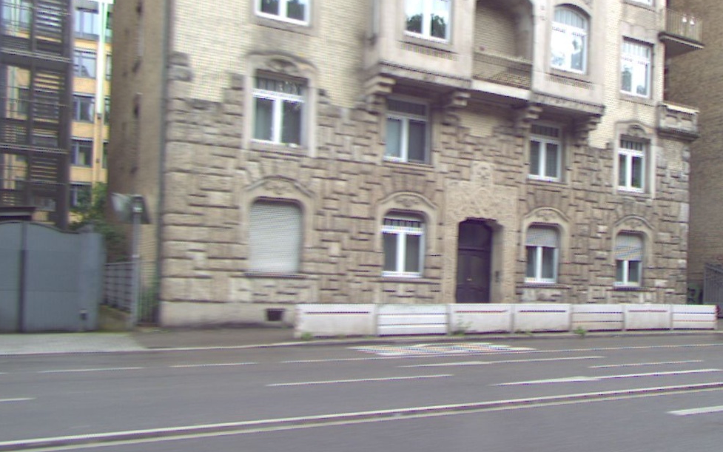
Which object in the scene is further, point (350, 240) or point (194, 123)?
point (350, 240)

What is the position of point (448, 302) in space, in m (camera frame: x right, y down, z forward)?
(2.35, 1.98, 19.33)

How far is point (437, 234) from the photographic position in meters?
22.4

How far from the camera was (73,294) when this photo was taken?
2484 centimetres

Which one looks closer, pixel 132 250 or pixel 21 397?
pixel 21 397

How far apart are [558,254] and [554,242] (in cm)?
43

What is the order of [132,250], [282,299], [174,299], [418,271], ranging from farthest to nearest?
[132,250] → [418,271] → [282,299] → [174,299]

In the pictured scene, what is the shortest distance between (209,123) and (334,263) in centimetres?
495

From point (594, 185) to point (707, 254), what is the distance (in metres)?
8.97

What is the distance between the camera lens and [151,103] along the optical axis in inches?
853

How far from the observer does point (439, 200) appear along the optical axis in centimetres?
2233

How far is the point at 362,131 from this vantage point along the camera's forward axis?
842 inches

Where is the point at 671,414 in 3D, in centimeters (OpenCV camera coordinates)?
(341, 199, 767)

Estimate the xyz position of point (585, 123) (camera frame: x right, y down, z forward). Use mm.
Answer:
(7545, -3320, 24183)

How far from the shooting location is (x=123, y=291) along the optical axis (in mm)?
20283

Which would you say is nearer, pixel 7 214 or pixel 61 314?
pixel 61 314

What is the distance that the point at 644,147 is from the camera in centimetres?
2643

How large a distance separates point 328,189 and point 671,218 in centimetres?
1396

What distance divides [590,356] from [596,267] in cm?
1208

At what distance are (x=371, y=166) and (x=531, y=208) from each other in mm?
5981

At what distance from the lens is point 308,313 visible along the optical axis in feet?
57.7

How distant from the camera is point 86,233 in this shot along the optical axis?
24924mm

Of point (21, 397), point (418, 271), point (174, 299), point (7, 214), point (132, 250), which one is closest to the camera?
point (21, 397)
